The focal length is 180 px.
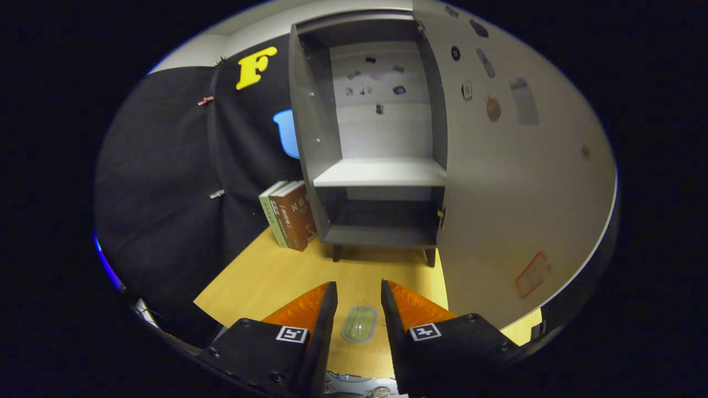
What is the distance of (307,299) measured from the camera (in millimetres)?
93

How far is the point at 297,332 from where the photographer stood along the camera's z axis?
52 millimetres

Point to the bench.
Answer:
[266, 276]
